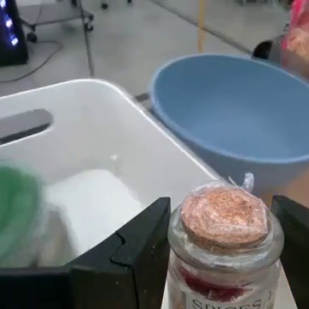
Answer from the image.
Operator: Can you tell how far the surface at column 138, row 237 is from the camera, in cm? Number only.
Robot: 7.4
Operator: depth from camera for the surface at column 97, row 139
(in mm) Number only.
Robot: 218
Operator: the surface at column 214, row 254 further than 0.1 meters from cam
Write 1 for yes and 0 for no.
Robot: 0
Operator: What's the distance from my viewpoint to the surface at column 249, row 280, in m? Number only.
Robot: 0.079
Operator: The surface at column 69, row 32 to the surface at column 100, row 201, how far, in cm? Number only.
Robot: 270.8
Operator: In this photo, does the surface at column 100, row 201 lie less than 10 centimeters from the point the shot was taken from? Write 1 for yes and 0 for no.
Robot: 0
